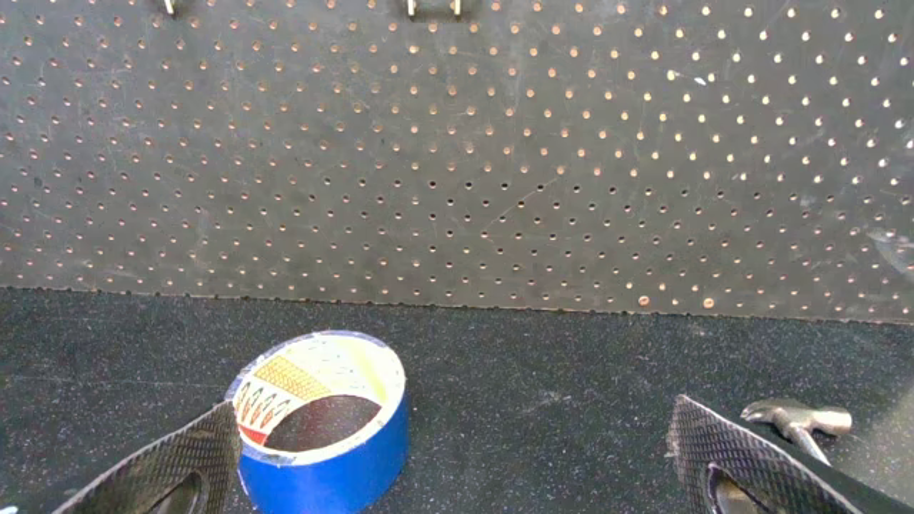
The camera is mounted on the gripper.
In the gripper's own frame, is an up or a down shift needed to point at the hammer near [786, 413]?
Down
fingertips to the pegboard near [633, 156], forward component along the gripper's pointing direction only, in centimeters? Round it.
Around 24 cm
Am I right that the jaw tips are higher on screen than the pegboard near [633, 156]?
No
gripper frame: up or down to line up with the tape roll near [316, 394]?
Down
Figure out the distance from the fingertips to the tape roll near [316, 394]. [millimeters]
Around 218 mm
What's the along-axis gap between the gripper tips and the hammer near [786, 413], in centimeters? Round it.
Around 13 cm
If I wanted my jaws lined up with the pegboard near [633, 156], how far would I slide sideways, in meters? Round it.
0.12 m right
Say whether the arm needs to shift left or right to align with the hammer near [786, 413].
Right
